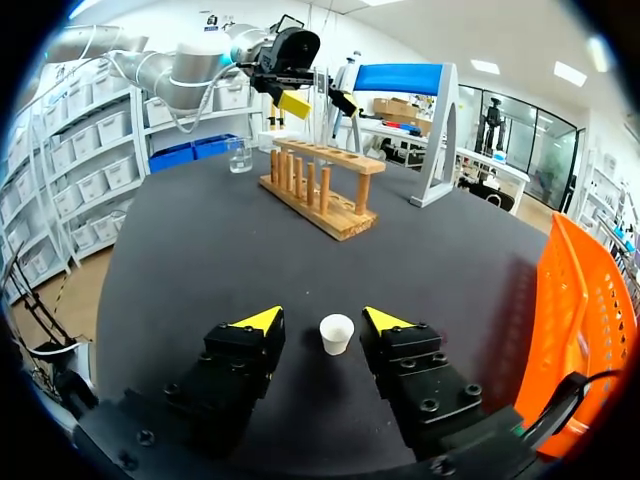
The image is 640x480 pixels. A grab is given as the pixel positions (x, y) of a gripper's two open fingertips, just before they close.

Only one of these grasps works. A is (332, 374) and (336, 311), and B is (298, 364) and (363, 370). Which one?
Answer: A

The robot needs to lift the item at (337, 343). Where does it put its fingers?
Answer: [[305, 336], [365, 343]]

